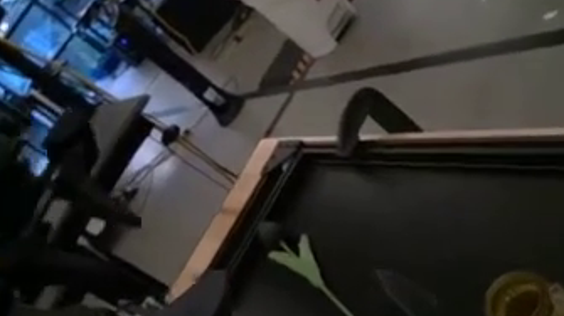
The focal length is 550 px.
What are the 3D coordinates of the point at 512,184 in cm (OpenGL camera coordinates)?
(20.0, -2.3, -48.3)

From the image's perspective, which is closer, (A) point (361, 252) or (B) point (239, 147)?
(A) point (361, 252)

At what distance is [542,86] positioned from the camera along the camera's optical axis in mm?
1723

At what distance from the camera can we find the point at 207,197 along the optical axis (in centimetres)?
298.8

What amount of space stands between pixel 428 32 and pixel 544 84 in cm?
79.6

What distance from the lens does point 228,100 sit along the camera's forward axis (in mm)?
3640

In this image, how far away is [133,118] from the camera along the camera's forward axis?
3.826 ft

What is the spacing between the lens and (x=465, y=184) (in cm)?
52.4

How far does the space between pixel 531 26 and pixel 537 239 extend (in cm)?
173.2

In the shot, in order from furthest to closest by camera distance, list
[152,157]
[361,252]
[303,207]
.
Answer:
[152,157]
[303,207]
[361,252]

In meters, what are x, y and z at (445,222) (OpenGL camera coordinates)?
(0.151, -0.061, -0.511)

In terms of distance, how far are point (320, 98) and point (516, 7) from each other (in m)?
1.000

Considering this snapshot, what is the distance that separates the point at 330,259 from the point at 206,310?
52.5 cm

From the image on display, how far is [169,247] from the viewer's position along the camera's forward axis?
2954 millimetres

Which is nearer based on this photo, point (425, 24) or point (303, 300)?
point (303, 300)

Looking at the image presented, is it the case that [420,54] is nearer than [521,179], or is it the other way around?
[521,179]

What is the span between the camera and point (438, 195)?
1.772 feet

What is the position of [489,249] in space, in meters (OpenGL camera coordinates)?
(0.171, -0.077, -0.457)

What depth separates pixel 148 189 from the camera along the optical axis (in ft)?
12.612

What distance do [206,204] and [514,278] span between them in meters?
2.710

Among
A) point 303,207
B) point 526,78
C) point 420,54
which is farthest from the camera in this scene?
point 420,54

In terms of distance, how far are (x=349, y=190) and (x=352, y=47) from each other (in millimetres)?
2336

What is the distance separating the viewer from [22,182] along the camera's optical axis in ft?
1.383
